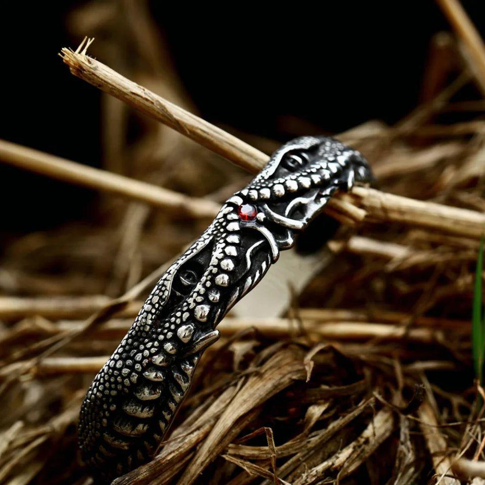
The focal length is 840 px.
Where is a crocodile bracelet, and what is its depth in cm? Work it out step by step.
Location: (205, 300)
Endpoints: (84, 459), (329, 139)
Apparent span = sqrt((329 - 84)^2 + (459 - 139)^2) = 403 px
Physical span ≈ 6.2 cm
Depth = focal length * physical span / apparent span = 840 * 6.2 / 403 = 12.9 cm
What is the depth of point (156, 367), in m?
0.126
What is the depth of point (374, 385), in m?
0.148
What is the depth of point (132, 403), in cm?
12.6
